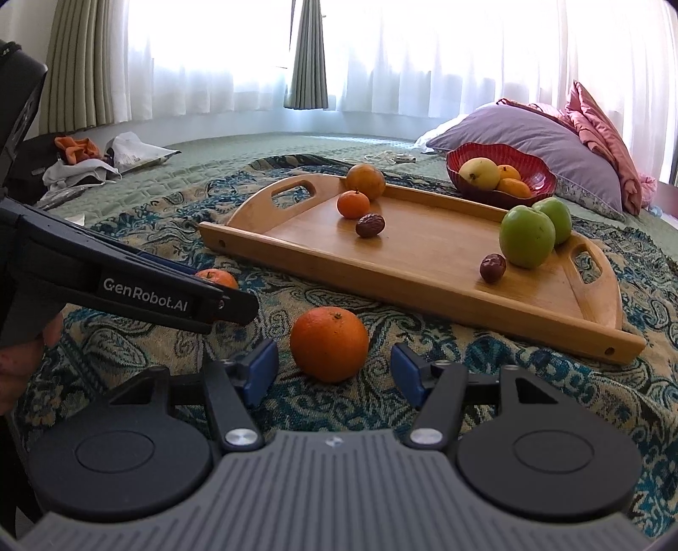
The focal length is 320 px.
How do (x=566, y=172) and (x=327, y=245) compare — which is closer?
(x=327, y=245)

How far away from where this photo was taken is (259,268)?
0.253m

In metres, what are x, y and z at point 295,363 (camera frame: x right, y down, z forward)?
(-0.022, 0.049, 0.163)

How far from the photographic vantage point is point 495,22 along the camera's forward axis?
41.66 inches

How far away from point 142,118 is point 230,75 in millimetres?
524

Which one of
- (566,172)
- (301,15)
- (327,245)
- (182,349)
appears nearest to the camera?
(182,349)

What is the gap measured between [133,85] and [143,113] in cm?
12.4

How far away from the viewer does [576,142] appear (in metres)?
0.697

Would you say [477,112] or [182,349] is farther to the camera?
[477,112]

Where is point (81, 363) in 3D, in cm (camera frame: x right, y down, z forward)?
(-14.9, 5.4, 13.4)

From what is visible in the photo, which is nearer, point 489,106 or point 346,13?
point 489,106

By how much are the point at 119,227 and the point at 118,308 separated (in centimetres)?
30.6

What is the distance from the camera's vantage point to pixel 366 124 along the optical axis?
1686 millimetres

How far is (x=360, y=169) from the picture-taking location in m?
0.386

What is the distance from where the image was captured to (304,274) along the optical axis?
0.235 metres

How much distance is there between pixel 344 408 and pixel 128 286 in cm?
10.6

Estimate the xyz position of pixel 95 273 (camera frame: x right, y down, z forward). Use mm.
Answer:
(-80, 1, 83)

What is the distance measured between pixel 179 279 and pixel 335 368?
8.1cm

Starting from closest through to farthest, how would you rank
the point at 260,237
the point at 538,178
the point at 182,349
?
the point at 182,349 → the point at 260,237 → the point at 538,178

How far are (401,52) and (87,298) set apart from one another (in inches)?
71.52

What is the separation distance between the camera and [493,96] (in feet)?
4.189

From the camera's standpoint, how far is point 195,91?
1.106m

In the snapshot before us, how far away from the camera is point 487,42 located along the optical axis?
1138 millimetres
